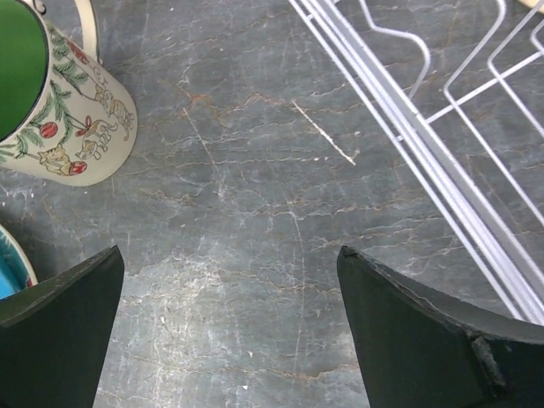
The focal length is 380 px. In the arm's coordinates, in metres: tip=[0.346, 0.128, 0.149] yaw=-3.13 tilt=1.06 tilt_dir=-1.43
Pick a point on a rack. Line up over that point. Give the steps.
Rack: pixel (525, 211)
Going straight down, the gripper lands at: (273, 264)
Gap right in the image ~ 0.167 m
Gap up in the image ~ 0.034 m
Image right, in the arm's axes = (cos(yaw), sin(yaw)) = (cos(-3.13), sin(-3.13)) = (-1.000, -0.012)
Image up, in the arm's axes = (-sin(yaw), cos(yaw)) = (0.012, -1.000)
Move = gap right * image right + gap up * image up = 0.167 * (-1.000, -0.012) + 0.034 * (0.012, -1.000) = (-0.167, -0.036) m
New position = tip + move = (0.346, 0.128) + (-0.167, -0.036) = (0.179, 0.092) m
Distance to move = sqrt((-0.167)**2 + (-0.036)**2) = 0.171 m
Lined up before the move (within 0.02 m)? 0.171 >= 0.02, so no
